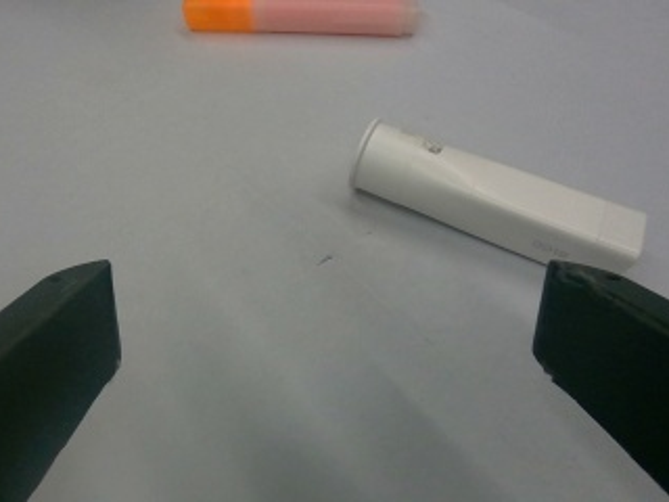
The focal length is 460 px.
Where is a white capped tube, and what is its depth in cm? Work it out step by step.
Position in the image: (498, 206)
Edges: (358, 157), (640, 254)
Apparent size = sqrt((640 - 358)^2 + (254 - 157)^2) = 298 px
True size: about 8.7 cm
Distance from the camera = focal length * true size / apparent size = 460 * 8.7 / 298 = 13.4 cm
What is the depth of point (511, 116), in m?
0.19
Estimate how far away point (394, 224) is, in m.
0.16
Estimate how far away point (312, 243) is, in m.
0.16
